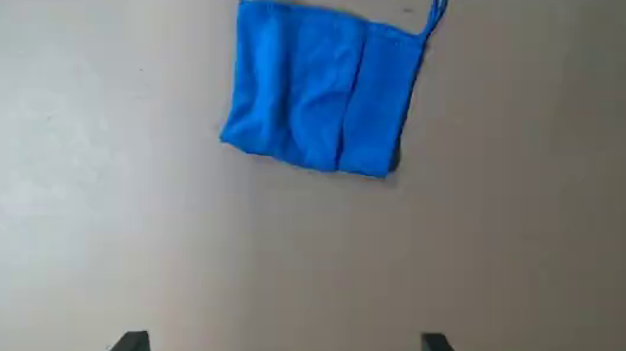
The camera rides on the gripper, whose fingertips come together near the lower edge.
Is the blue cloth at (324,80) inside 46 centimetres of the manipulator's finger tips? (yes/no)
yes
